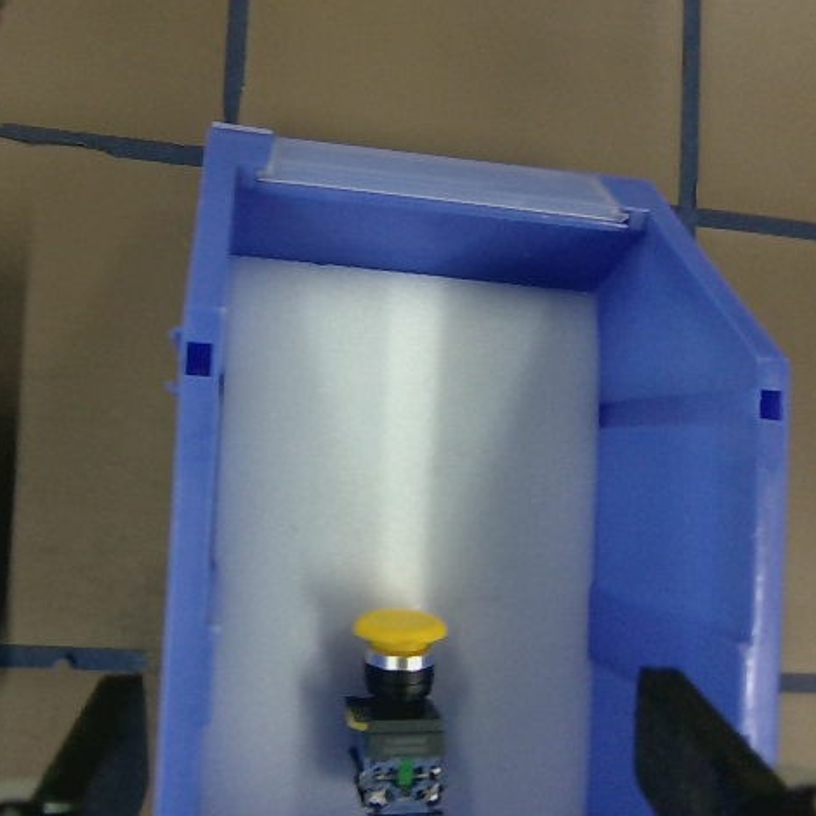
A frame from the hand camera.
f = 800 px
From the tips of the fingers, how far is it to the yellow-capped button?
20.7 centimeters.
